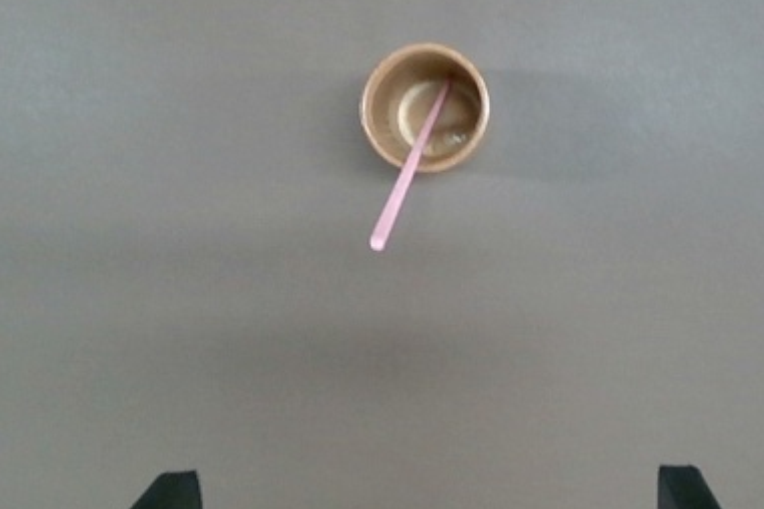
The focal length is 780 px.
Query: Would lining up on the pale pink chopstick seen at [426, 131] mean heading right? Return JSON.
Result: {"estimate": false}
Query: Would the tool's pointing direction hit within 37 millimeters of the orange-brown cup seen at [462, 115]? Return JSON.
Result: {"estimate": false}
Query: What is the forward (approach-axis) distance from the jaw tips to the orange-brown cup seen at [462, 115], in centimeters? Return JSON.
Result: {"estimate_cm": 44.1}
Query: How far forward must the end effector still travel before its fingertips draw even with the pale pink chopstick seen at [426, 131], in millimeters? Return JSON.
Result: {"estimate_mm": 363}
